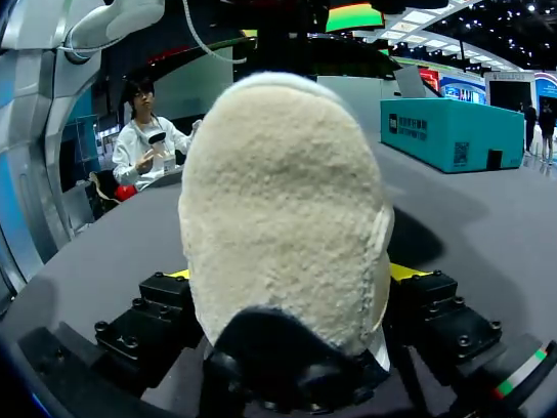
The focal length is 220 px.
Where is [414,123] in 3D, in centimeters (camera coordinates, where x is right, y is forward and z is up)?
(30.7, 39.6, 19.0)

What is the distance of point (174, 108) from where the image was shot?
2.387 metres

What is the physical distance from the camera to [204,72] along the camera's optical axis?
220.5 centimetres

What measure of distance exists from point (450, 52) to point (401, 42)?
1526 mm

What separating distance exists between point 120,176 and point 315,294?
1.413 meters

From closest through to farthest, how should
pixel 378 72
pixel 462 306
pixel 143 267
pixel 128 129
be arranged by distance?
pixel 462 306, pixel 143 267, pixel 128 129, pixel 378 72

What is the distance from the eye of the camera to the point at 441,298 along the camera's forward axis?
0.197ft

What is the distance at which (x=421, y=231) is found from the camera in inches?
7.17

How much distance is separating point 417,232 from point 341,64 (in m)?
2.630

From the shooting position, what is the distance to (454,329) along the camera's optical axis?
42 millimetres

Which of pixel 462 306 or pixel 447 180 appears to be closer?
pixel 462 306

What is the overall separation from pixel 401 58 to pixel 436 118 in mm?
5405

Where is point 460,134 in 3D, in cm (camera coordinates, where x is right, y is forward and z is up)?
(32.4, 27.0, 12.5)

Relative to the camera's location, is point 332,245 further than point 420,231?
No

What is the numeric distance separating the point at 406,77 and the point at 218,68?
2322 mm

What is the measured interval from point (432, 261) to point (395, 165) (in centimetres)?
29.9

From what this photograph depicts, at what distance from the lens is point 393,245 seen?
173 mm

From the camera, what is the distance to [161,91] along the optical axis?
2.328 m

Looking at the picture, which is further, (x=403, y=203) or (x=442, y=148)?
(x=442, y=148)

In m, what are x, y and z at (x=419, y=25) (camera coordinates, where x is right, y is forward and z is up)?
(3.420, 3.021, 4.492)

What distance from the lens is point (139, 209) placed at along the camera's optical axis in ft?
1.006

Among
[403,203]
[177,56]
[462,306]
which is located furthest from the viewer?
[177,56]

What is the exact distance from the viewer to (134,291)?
145 millimetres
